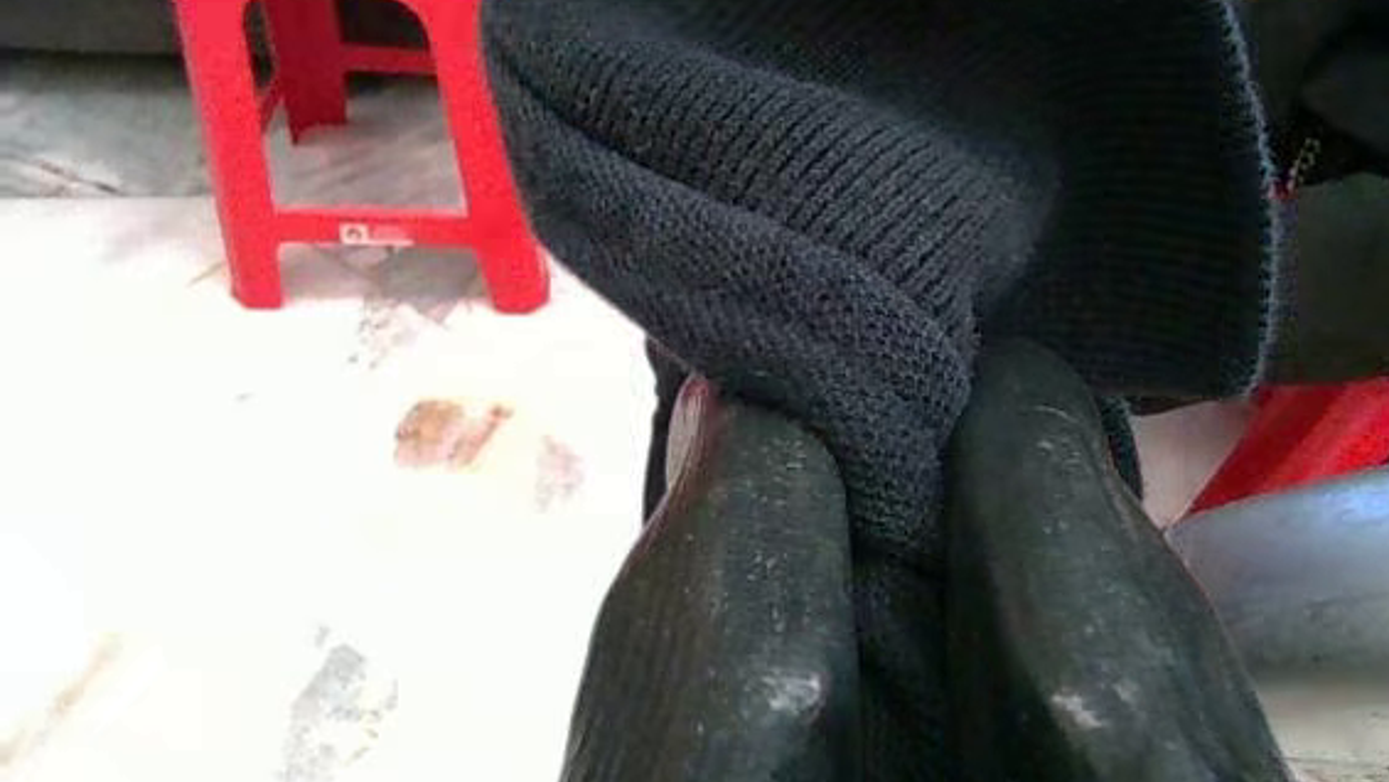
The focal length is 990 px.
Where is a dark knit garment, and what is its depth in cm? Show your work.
Location: (871, 89)
Opposite edges: (674, 354), (1248, 90)
Size in pixels = sqrt((1248 - 674)^2 + (354 - 90)^2) = 632 px
Actual size: about 5.2 cm
Distance from the camera = focal length * actual size / size in pixels = 990 * 5.2 / 632 = 8.1 cm
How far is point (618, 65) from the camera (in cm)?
8.3
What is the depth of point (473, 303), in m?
1.058
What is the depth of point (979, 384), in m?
0.078
